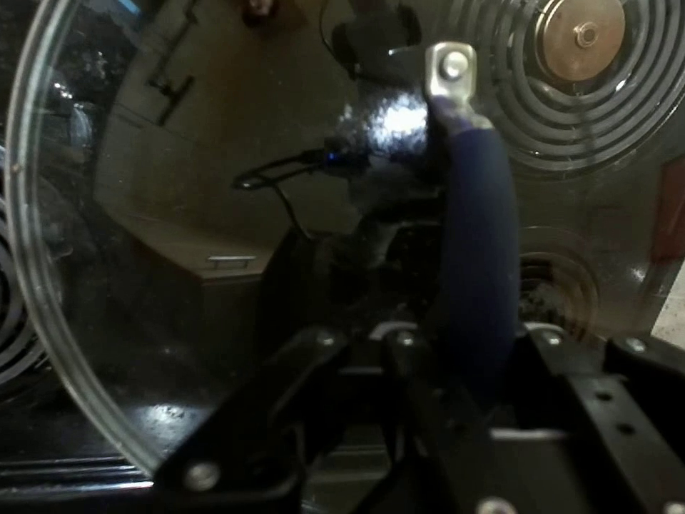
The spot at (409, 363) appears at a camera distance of 4.5 inches.
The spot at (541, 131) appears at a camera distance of 14.5 inches.
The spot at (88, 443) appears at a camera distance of 17.1 inches.
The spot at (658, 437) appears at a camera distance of 3.4 inches.
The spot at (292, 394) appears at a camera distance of 4.1 inches.
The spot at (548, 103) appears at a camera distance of 14.3 inches.
